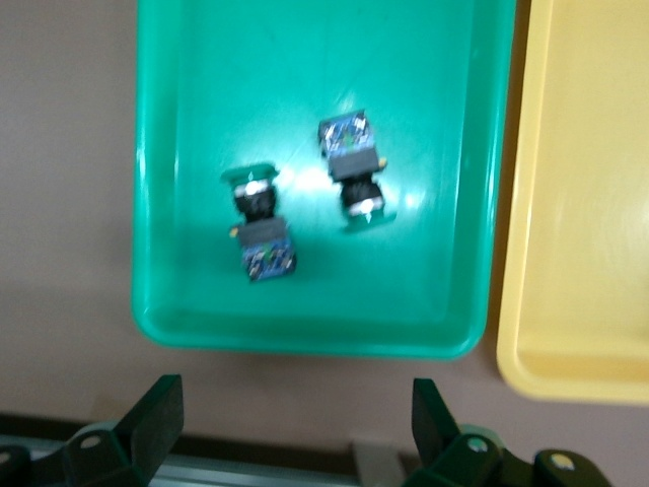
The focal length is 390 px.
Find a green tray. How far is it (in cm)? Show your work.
Location: (239, 78)
Edges: (135, 171), (498, 179)
Size in the image = √((498 - 135)² + (179 - 171)²) = 363 px
Real size ≈ 25.1 cm
Distance from the camera = focal length · real size / size in the image = 390 · 25.1 / 363 = 27.0 cm
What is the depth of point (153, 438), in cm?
12.5
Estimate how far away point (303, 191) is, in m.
0.30
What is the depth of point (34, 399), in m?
0.30
